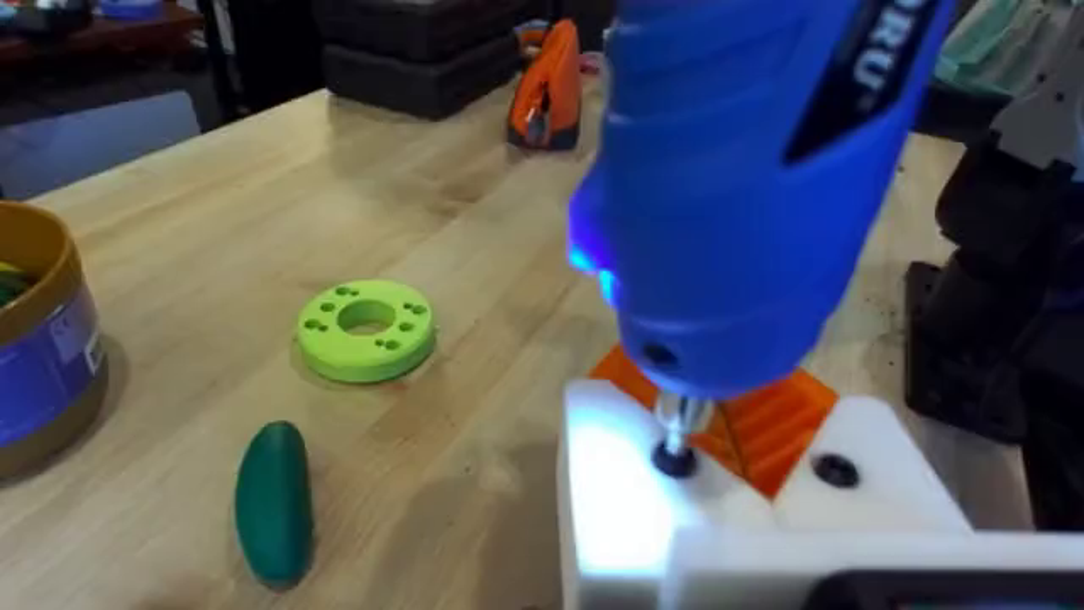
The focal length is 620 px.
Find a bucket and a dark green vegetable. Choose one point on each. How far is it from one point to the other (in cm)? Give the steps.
Bucket: pixel (43, 346), depth ~ 29.4 cm
Dark green vegetable: pixel (271, 499), depth ~ 28.6 cm
Gap across the image ~ 13.3 cm
Depth gap = 29.4 - 28.6 = 0.8 cm
Distance = sqrt(gap across the image**2 + depth gap**2) = sqrt(13.3**2 + 0.8**2) = 13.3 cm
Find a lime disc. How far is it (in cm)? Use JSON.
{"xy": [366, 327], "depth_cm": 42.7}
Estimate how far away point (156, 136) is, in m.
1.40
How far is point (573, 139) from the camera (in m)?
0.70
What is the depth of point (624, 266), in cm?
12.7
